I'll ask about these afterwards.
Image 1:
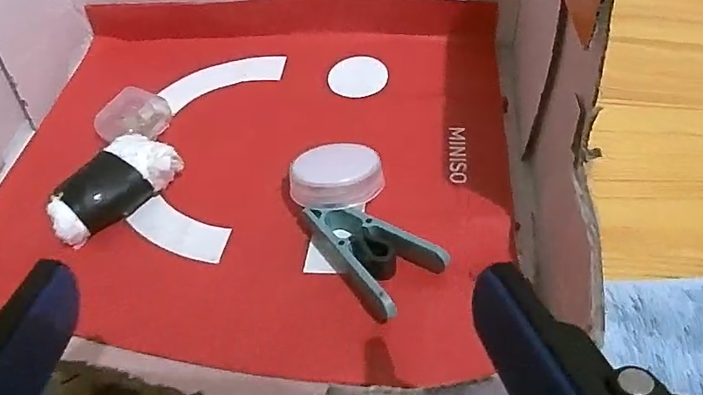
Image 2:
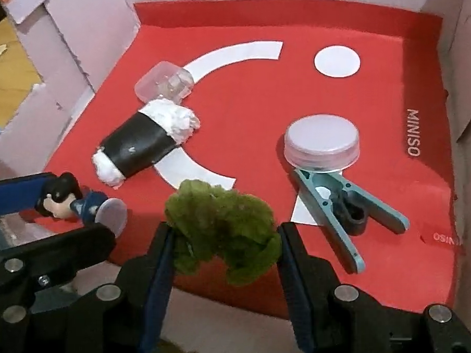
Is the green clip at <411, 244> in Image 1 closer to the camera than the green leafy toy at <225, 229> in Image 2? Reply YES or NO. NO
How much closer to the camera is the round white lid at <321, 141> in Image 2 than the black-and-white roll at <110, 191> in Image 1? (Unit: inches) 3.1
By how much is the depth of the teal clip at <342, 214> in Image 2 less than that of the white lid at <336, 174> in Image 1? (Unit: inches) 3.1
